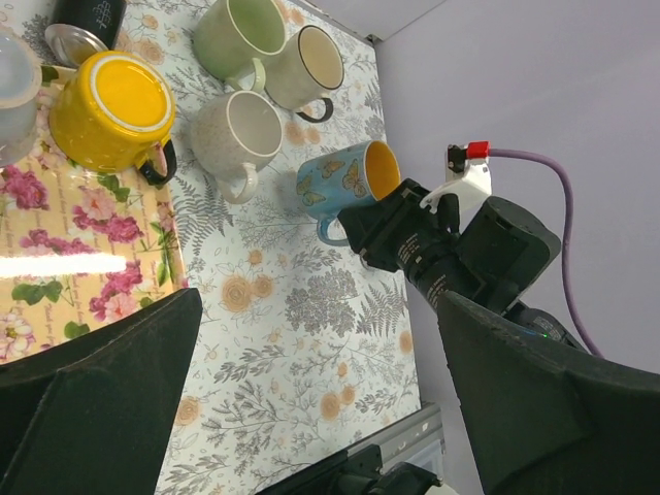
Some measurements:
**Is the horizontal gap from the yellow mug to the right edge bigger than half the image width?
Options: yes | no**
yes

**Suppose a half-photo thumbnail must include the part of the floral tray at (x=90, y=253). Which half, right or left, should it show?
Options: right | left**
left

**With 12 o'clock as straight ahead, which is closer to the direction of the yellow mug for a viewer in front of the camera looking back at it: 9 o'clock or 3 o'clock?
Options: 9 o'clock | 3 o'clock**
3 o'clock

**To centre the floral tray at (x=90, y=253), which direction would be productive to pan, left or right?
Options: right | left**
left

